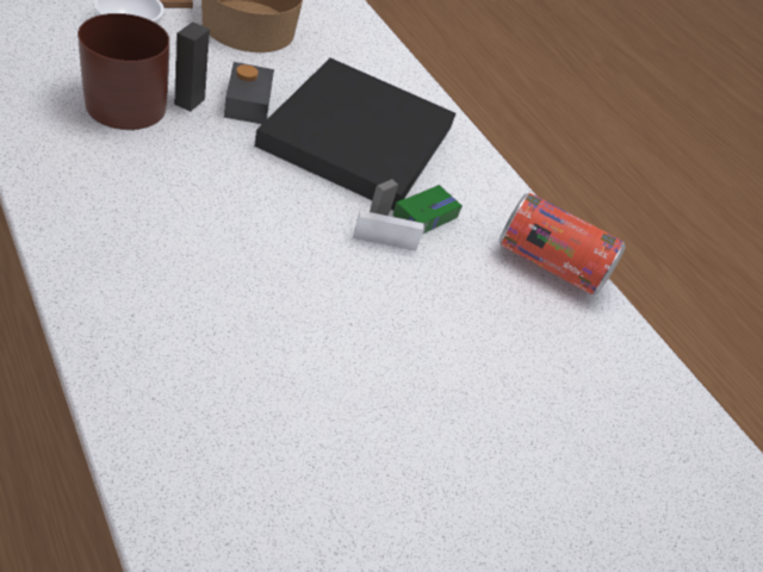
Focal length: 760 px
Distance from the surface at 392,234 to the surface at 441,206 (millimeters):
78
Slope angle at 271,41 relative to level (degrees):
85
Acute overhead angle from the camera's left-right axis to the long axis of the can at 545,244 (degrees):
29
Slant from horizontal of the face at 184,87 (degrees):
90
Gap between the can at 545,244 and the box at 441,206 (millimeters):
55
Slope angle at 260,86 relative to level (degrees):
1
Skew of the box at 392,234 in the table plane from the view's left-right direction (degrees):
3
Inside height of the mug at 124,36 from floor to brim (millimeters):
84
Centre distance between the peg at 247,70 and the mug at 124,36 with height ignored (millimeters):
142
